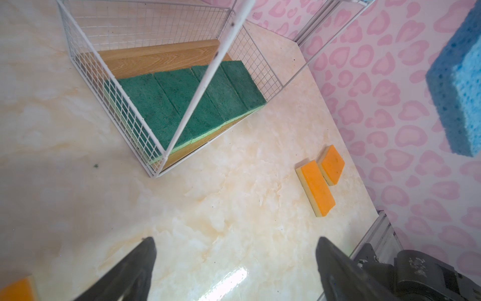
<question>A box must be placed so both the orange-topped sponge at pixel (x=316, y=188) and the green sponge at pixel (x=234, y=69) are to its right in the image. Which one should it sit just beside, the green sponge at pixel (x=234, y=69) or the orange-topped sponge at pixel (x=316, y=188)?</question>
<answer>the green sponge</answer>
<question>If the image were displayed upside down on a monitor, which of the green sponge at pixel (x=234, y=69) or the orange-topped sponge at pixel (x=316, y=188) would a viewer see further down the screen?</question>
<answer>the green sponge</answer>
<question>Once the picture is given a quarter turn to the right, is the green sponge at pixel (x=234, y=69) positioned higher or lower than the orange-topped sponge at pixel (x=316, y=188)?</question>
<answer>higher</answer>
